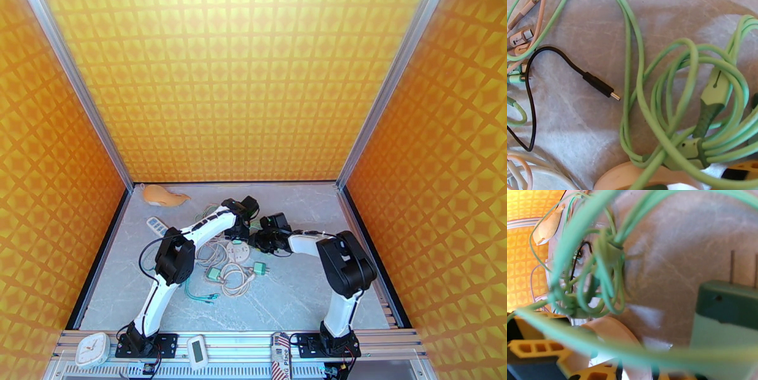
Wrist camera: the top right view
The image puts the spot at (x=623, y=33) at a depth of twelve centimetres.
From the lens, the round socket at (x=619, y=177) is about eleven centimetres away.
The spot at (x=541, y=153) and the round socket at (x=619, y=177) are seven centimetres apart.
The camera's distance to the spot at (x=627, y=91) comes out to twelve centimetres.
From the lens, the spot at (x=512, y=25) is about eleven centimetres away.
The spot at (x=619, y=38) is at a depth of twelve centimetres.
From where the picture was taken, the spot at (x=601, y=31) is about twelve centimetres away.
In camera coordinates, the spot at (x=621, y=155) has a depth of thirteen centimetres.
